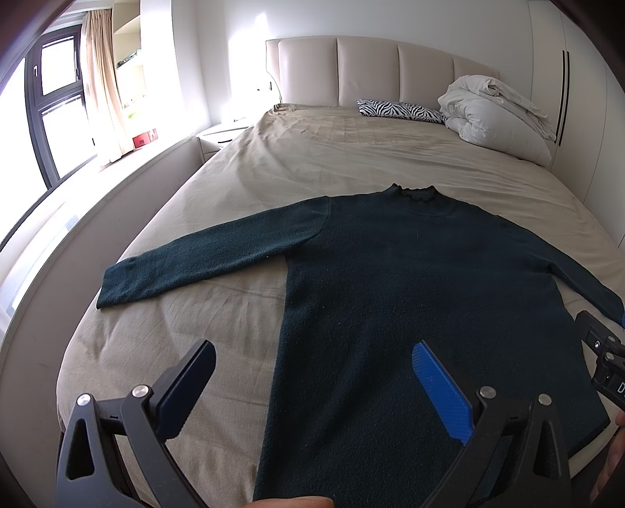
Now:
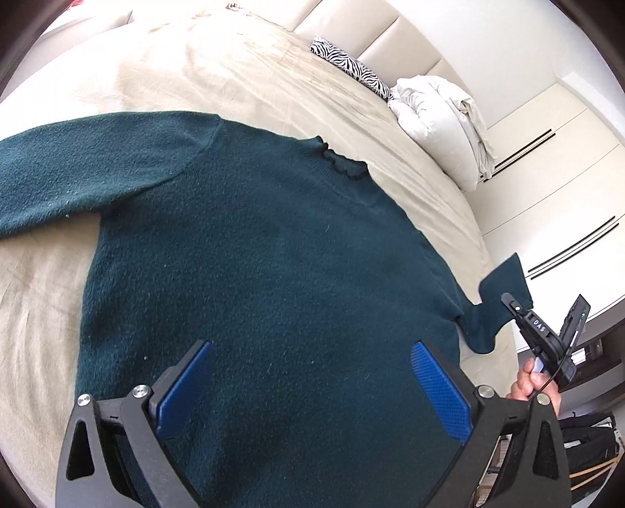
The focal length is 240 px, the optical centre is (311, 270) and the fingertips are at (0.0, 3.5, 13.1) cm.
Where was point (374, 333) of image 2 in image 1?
[467, 289]
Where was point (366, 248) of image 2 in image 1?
[451, 240]
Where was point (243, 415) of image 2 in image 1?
[380, 333]
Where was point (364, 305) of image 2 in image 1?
[456, 273]
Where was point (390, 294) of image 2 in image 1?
[478, 264]
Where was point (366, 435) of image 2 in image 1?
[472, 354]
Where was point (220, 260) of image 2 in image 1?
[356, 263]
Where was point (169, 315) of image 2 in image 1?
[334, 288]
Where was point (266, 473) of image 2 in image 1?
[397, 374]
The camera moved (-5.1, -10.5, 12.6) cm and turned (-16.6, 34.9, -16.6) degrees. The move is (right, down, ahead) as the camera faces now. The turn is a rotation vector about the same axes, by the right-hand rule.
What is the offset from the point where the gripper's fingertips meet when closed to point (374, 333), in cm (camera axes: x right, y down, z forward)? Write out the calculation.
Match in image 1: (467, 289)
Lens distortion: too large to triangulate
Depth by eye ≈ 24.7 cm
Right of the camera ≈ 6.7 cm
Down from the camera ≈ 6.8 cm
Offset = (right, down, depth) − fingertips = (6.7, 6.8, 24.7) − (0.0, 3.5, 13.1) = (6.7, 3.3, 11.6) cm
Would the fingertips close on that exact spot? no
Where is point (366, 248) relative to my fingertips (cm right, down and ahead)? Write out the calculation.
Match in image 1: (451, 240)
Lens distortion: too large to triangulate
Depth by eye ≈ 29.7 cm
Right of the camera ≈ 7.0 cm
Down from the camera ≈ -2.8 cm
Offset = (right, down, depth) − fingertips = (7.0, -2.8, 29.7) − (0.0, 3.5, 13.1) = (7.0, -6.3, 16.6) cm
Would the fingertips close on that exact spot? no
